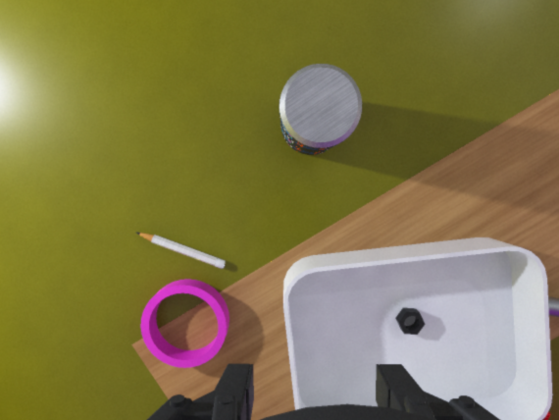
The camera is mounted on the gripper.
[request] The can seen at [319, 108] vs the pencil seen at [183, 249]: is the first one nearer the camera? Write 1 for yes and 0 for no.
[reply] 1
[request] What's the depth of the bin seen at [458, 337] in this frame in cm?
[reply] 44.4
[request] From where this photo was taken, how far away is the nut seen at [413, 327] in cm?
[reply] 43.7
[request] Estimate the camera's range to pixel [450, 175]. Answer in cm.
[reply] 43.1
